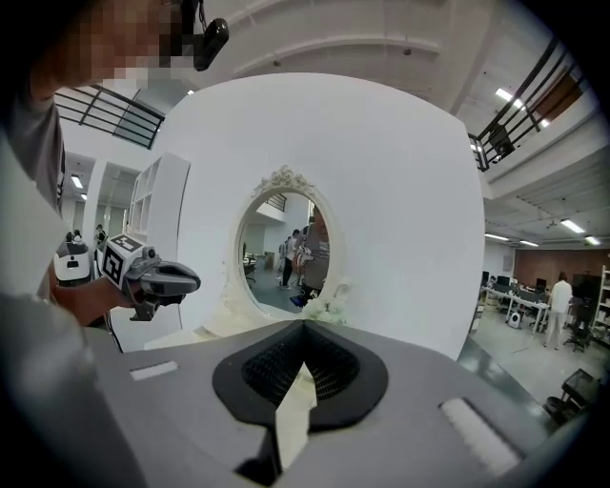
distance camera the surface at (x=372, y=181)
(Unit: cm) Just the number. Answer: 49.3
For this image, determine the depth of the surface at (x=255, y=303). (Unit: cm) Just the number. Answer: 67.3
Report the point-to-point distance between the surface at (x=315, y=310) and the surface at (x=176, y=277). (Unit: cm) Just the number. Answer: 36.3
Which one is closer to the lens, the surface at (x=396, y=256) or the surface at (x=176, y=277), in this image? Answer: surface at (x=176, y=277)
